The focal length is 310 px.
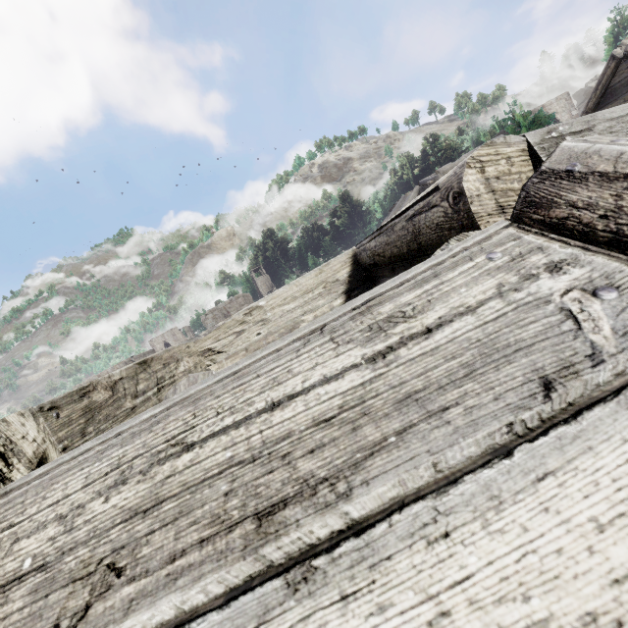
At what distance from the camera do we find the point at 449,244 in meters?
1.12

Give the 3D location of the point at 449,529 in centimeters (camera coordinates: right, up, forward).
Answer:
(22, -35, 50)

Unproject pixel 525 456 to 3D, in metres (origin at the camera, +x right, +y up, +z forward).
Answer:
(0.36, -0.24, 0.53)

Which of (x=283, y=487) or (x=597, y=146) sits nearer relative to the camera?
(x=283, y=487)

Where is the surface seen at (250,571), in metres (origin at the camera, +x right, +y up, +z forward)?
(-0.12, -0.47, 0.57)

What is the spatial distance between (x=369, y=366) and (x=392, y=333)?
0.41ft

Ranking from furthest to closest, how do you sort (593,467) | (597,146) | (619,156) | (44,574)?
(597,146), (619,156), (44,574), (593,467)

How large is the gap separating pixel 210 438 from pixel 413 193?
2255 cm

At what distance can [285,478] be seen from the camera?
682mm

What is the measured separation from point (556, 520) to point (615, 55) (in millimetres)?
12786

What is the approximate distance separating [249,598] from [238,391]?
0.50 meters

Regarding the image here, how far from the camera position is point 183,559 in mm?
640

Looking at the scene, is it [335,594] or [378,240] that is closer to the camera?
[335,594]

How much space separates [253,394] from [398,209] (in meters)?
24.4

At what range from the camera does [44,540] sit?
0.82m

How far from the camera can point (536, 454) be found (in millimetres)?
531

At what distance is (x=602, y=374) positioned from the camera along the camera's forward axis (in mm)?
582

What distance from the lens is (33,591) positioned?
72 centimetres

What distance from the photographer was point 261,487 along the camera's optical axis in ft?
2.26

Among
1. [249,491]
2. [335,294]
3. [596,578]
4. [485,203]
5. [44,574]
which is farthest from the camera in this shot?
[335,294]

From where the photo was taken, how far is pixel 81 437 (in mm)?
1588

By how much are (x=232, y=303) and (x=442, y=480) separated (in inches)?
1279

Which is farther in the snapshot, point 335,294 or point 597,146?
point 335,294
